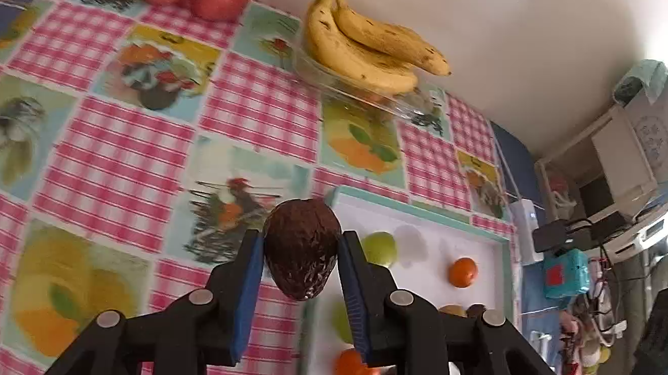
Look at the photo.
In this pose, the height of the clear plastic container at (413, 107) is 57 mm.
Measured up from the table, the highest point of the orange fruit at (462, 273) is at 34 mm.
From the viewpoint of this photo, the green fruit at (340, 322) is 227 mm away.
